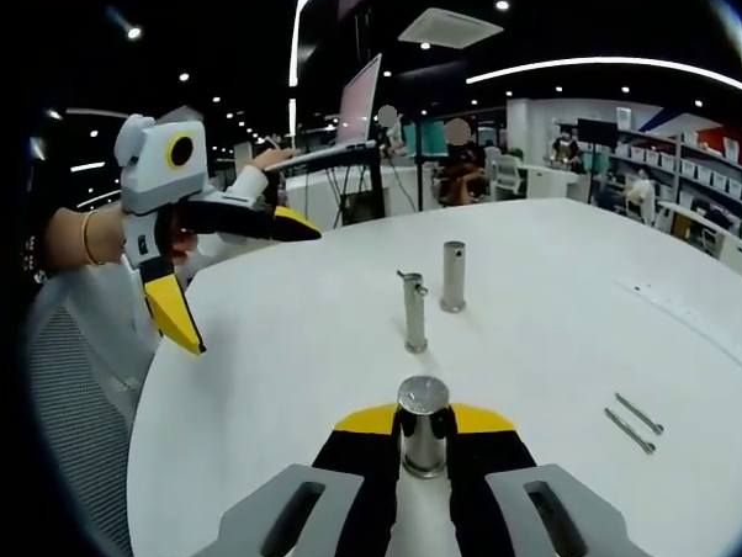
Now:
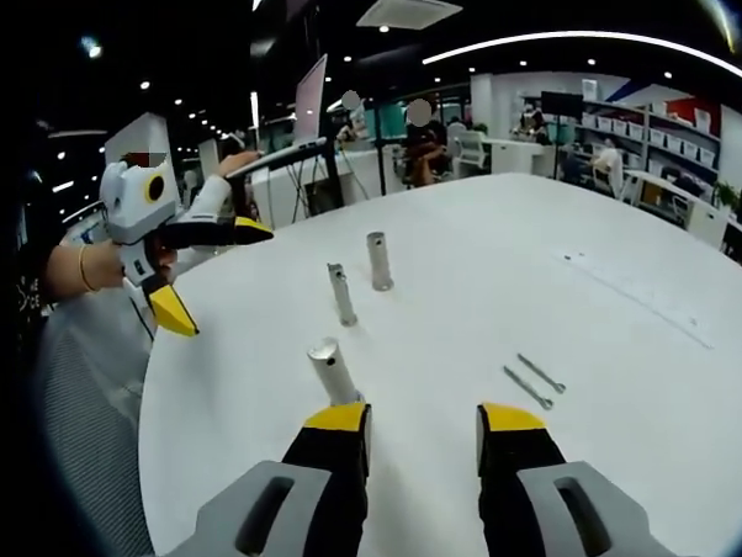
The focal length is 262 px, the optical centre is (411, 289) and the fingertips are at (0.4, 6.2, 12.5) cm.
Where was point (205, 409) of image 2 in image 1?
[215, 423]
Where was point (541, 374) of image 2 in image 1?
[640, 415]
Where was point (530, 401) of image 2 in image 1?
[633, 445]
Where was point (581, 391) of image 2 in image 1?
[677, 433]
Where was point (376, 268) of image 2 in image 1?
[449, 284]
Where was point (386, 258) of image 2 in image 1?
[462, 273]
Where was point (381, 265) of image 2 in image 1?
[455, 281]
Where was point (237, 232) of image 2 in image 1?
[275, 223]
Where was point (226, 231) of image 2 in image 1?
[262, 220]
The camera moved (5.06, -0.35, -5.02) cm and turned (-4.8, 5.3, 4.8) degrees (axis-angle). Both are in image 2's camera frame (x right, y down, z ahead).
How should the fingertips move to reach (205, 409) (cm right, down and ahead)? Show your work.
Match in image 1: (215, 423)
Lens distortion: too large to triangulate
Estimated depth ≈ 16.4 cm
Right of the camera ≈ -18.8 cm
Down from the camera ≈ 11.0 cm
Offset = (right, down, depth) - fingertips = (-18.8, 11.0, 16.4) - (0.4, 6.2, 12.5) = (-19.2, 4.8, 3.9) cm
Between the fingers? no
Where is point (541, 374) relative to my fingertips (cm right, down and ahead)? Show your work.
Match in image 1: (640, 415)
Lens distortion: too large to triangulate
Estimated depth ≈ 18.5 cm
Right of the camera ≈ 10.5 cm
Down from the camera ≈ 6.8 cm
Offset = (right, down, depth) - fingertips = (10.5, 6.8, 18.5) - (0.4, 6.2, 12.5) = (10.1, 0.6, 6.0) cm
Between the fingers? no
